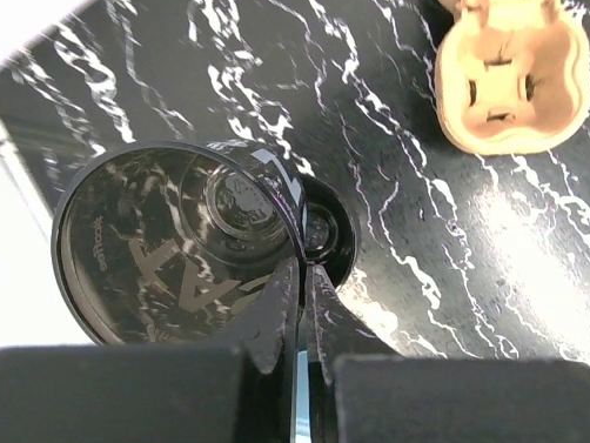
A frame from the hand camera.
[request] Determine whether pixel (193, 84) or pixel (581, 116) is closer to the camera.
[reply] pixel (581, 116)
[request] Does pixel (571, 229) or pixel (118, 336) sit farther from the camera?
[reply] pixel (571, 229)
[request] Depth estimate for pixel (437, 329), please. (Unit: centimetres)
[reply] 41.0
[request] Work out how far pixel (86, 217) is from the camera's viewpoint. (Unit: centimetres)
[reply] 17.0
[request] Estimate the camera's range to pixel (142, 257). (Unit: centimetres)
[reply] 19.4
